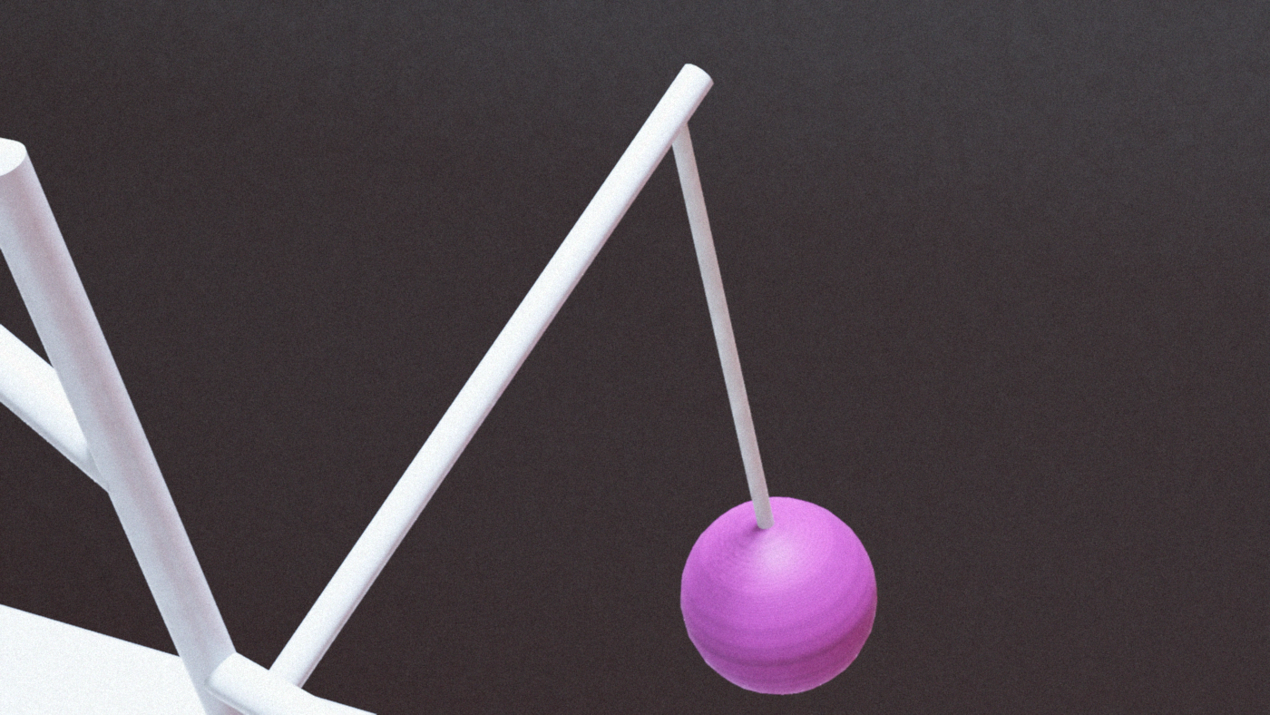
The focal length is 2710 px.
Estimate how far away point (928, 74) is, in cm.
94.1
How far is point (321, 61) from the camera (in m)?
1.089
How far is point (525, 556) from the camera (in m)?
1.256
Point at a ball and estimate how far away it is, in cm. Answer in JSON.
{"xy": [778, 597], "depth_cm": 57.0}
